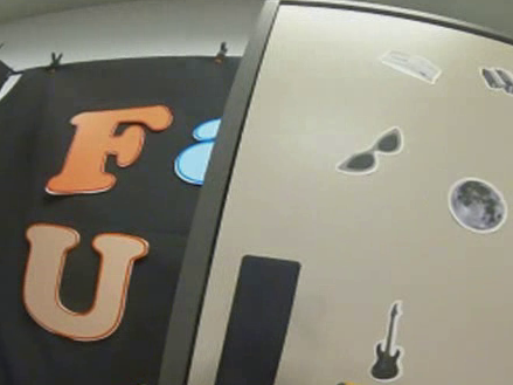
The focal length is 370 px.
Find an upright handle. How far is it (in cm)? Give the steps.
Pixel: (251, 352)
Edge pixels: (222, 347), (280, 360)
Apparent span = √((280 - 222)² + (360 - 347)²) = 59 px
Physical span ≈ 3.6 cm
Depth = focal length × physical span / apparent span = 370 × 3.6 / 59 = 22.6 cm
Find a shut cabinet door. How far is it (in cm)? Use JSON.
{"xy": [430, 284], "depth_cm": 21.7}
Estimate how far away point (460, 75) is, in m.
0.249
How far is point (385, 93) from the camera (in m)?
0.251
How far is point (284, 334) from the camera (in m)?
0.218
